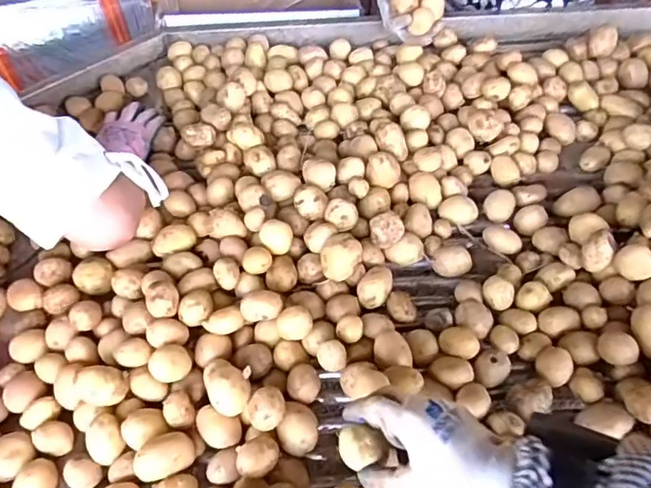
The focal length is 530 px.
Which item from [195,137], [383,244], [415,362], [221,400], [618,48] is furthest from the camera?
[618,48]

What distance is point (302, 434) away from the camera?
21.69 inches

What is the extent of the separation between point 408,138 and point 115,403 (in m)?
0.513

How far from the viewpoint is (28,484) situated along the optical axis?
0.530m

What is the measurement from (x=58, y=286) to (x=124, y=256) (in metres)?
0.087

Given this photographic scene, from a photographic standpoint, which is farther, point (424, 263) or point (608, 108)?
point (608, 108)

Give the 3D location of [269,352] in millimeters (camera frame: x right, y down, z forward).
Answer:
(-63, 123, 606)

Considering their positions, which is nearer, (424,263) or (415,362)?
(415,362)

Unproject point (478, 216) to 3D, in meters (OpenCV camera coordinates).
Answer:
(0.213, -0.039, 0.745)

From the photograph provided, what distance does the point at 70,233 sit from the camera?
1.925 feet

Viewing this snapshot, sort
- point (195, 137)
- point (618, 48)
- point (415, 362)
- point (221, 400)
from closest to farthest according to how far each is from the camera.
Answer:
point (221, 400) < point (415, 362) < point (195, 137) < point (618, 48)

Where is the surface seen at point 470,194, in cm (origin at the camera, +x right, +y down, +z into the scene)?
(20.6, -7.1, 76.2)

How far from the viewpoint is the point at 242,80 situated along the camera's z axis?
0.872m

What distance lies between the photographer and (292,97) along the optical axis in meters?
0.877

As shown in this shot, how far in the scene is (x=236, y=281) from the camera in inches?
25.60

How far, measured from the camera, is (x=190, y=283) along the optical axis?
25.03 inches

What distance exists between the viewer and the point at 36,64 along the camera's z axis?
122.5 centimetres

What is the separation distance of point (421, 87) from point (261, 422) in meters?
0.576

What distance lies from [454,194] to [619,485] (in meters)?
0.454

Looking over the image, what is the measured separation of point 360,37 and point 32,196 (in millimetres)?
638

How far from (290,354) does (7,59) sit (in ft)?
3.425

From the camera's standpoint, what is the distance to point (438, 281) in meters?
0.689

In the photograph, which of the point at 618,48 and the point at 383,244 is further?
the point at 618,48
